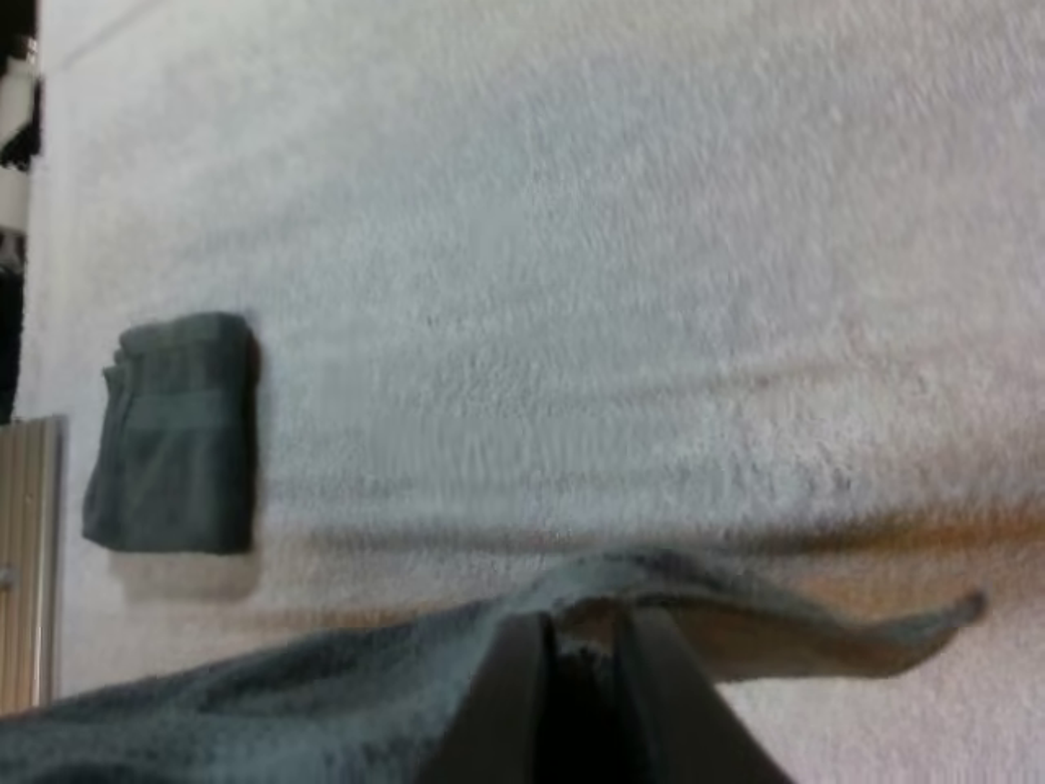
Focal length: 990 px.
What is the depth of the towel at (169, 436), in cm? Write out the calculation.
Actual size: about 14.4 cm
Edges: (167, 552), (171, 321)
Apparent size = sqrt((171 - 167)^2 + (552 - 321)^2) = 231 px
Distance = focal length * actual size / apparent size = 990 * 14.4 / 231 = 61.7 cm
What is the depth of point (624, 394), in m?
0.458
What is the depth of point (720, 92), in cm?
43.4
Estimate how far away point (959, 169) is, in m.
0.381
